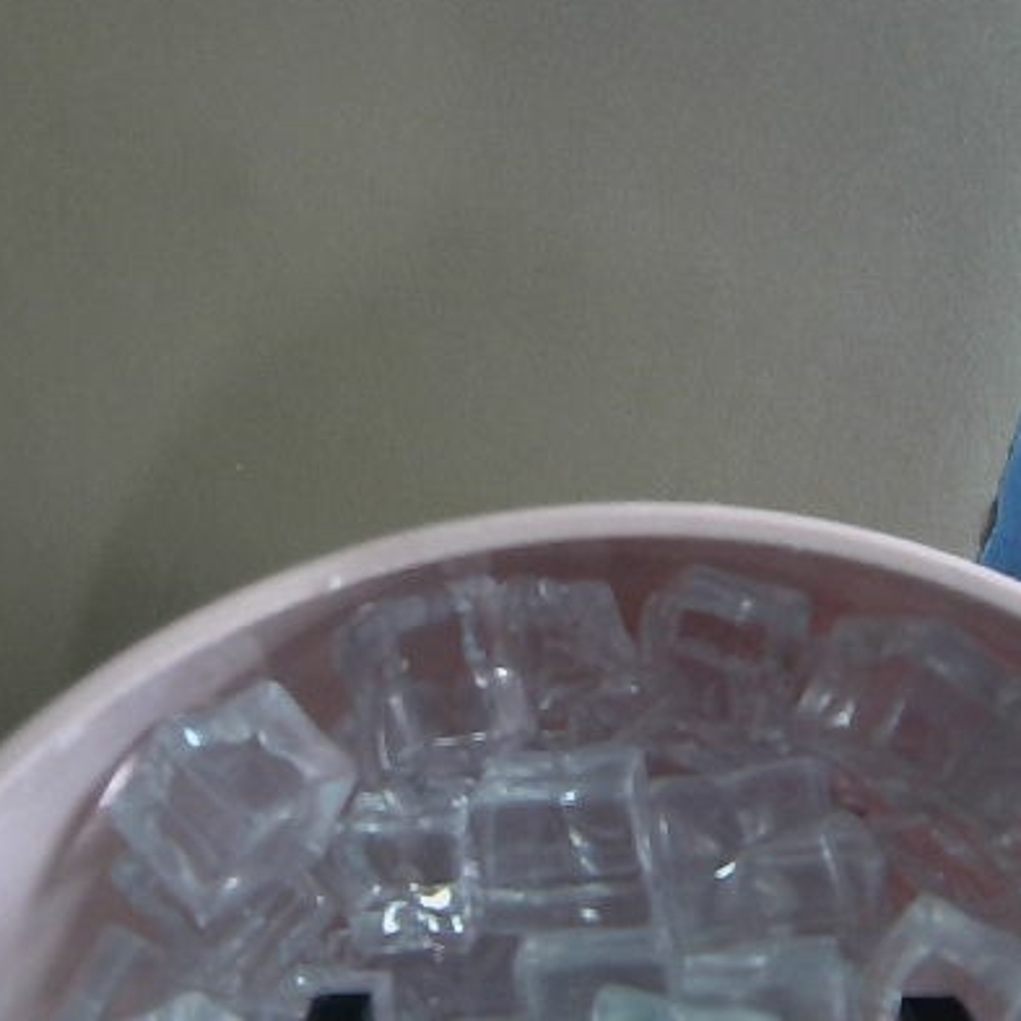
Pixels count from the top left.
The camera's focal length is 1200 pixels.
Input: Tell me the width of the ice located at <559, 827> in the real world. [cm]
Output: Around 2.4 cm.
Input: i need the depth for the ice located at <559, 827>
[cm]
Output: Around 16.9 cm.
